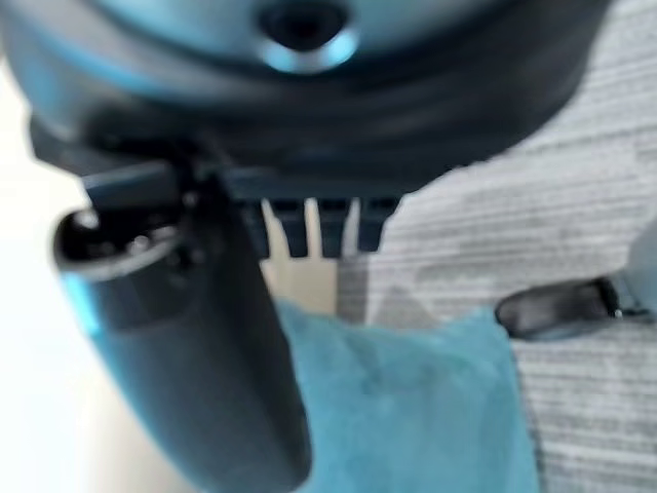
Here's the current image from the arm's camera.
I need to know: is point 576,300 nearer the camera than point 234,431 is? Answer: no
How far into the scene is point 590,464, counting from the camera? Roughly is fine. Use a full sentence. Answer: Point 590,464 has a depth from the camera of 0.41 m.
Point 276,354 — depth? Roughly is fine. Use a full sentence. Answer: The camera sees point 276,354 at a depth of 0.08 m.
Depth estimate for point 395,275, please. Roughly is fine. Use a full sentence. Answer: The estimated depth of point 395,275 from the camera is 0.61 m.
